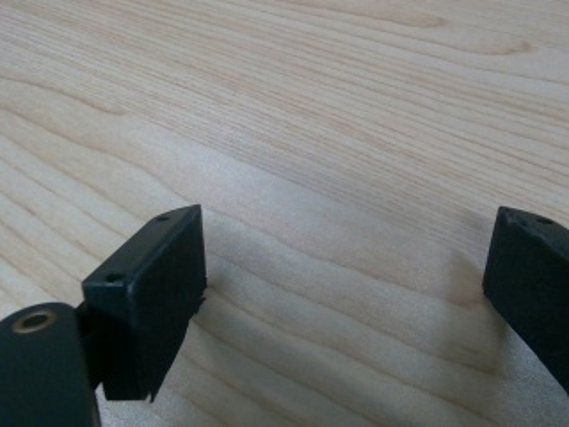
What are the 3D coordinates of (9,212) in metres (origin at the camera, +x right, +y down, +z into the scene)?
(-0.084, 0.000, 0.123)

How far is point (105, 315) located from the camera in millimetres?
65

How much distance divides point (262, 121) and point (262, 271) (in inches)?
2.11

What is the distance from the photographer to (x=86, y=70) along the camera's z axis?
5.96 inches

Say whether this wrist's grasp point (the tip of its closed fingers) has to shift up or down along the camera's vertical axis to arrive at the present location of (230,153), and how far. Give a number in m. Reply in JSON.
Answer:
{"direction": "up", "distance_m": 0.026}

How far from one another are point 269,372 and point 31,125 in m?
0.119

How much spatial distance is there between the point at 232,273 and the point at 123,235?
35mm

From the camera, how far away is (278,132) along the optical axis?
0.130m

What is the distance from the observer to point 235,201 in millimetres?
119

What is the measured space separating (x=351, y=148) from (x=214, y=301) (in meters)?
0.064

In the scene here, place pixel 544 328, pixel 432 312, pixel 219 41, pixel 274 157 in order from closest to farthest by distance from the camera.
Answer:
pixel 544 328, pixel 432 312, pixel 274 157, pixel 219 41

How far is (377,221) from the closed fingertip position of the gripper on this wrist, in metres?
0.013

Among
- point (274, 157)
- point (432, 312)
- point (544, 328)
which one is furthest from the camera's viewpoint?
point (274, 157)

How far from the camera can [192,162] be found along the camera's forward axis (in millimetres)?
127

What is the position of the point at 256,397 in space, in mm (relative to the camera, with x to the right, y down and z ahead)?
(-6, 44, 94)

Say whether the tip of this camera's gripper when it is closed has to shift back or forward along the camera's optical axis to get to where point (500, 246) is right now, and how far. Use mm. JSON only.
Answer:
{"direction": "back", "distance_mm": 30}

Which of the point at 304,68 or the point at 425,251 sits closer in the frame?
the point at 425,251

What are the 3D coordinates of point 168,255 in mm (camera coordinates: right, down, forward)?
(-22, 8, 76)

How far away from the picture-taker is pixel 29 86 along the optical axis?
149 millimetres

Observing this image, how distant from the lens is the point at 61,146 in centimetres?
13.4

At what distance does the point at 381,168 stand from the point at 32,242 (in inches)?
4.22

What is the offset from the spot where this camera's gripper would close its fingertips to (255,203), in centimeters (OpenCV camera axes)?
(-2.4, -0.9, 0.7)

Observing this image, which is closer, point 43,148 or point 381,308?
point 381,308

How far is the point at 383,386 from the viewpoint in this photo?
0.092 m

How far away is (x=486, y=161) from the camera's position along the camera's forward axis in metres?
0.119

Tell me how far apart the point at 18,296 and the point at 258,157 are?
78mm
